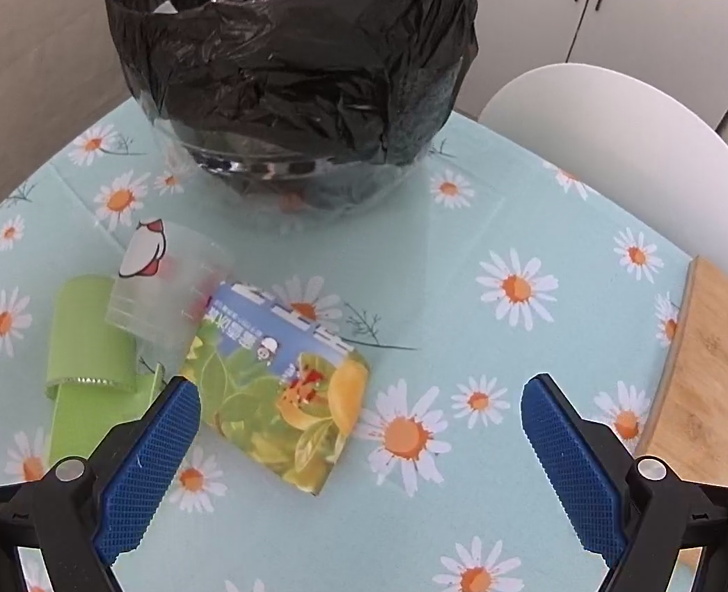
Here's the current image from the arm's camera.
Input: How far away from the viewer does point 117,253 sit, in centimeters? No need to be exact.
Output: 31 centimeters
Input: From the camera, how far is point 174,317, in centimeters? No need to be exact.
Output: 23 centimeters
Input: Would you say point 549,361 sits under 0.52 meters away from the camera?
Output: yes
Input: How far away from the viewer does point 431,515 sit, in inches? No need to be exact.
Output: 9 inches
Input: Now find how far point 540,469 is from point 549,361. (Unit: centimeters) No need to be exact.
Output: 8 centimeters
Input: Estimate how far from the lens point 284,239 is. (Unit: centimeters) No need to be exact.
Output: 32 centimeters
